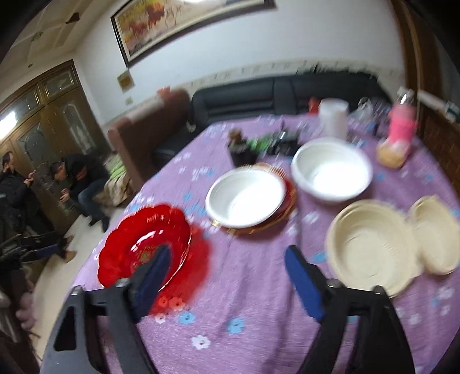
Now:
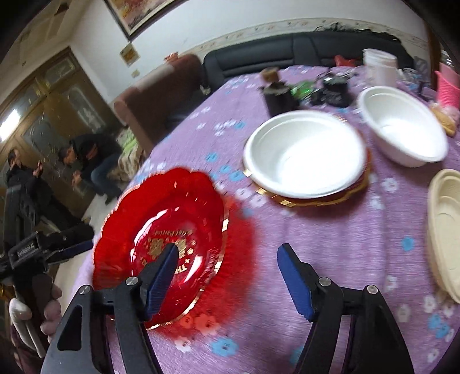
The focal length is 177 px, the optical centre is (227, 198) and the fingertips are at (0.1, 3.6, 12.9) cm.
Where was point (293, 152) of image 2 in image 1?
[241, 198]
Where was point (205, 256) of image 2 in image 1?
[178, 261]
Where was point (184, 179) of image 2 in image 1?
[167, 212]
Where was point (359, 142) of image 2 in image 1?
[282, 191]
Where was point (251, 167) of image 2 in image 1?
[208, 208]
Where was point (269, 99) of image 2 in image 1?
[233, 154]
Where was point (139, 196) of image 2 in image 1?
[134, 220]
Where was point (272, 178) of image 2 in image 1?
[223, 215]
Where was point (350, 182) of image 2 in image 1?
[266, 217]
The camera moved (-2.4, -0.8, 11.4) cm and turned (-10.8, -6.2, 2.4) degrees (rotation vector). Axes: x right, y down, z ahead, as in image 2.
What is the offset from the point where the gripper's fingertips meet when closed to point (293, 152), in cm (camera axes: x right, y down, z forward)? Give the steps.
Match in image 1: (241, 198)
Lens distortion: too large to triangulate
Depth by eye: about 21.3 cm
Right of the camera: about 8.6 cm
Down from the camera: about -5.9 cm
From the fingertips = (right, down, depth) - fingertips = (8.6, -5.9, 21.3) - (0.1, 3.6, 12.9) = (8.5, -9.5, 8.4) cm
Would the fingertips close on that exact spot? no
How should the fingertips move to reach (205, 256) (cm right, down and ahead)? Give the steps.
Match in image 1: (178, 261)
Lens distortion: too large to triangulate
Depth by eye: about 18.2 cm
Right of the camera: about -2.4 cm
Down from the camera: about 6.2 cm
From the fingertips = (right, down, depth) - fingertips = (-2.4, 6.2, 18.2) - (0.1, 3.6, 12.9) = (-2.5, 2.6, 5.3) cm
Would the fingertips close on that exact spot? no
